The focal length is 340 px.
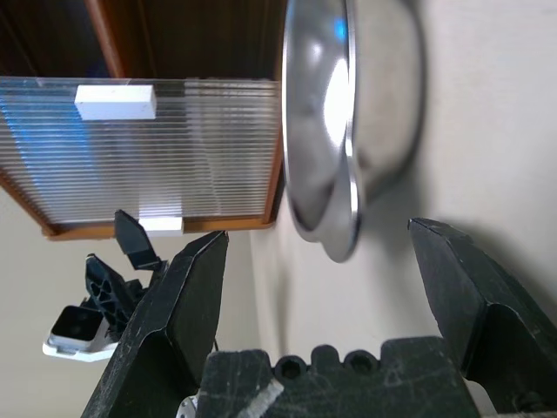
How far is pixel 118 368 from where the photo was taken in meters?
0.060

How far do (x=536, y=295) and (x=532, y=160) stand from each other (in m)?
0.035

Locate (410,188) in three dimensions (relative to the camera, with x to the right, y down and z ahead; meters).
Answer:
(0.054, -0.008, 0.137)

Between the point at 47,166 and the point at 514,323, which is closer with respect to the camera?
the point at 514,323

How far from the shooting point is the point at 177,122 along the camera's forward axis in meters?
0.334

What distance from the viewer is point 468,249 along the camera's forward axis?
0.080m

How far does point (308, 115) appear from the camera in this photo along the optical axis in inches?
8.35

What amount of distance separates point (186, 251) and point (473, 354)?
0.072 m

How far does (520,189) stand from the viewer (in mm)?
90

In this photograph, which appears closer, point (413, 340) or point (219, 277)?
point (413, 340)

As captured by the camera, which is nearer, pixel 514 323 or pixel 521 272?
pixel 514 323

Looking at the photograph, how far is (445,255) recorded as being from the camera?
0.275 ft

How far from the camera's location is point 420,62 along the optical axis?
12.0 centimetres

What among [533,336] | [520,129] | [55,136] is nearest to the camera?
[533,336]

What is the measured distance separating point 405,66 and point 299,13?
4.11 inches

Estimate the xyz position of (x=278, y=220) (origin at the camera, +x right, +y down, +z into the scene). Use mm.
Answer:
(6, 17, 473)

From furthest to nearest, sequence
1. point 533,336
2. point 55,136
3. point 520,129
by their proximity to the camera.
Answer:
1. point 55,136
2. point 520,129
3. point 533,336

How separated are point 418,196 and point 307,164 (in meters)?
0.087

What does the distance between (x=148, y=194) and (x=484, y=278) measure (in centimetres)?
41.0

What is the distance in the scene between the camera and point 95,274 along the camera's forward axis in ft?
0.960

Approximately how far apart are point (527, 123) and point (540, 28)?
2.2 cm

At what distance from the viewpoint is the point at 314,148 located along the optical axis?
207mm

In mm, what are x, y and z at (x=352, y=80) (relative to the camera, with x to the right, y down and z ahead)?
(22, -36, 97)
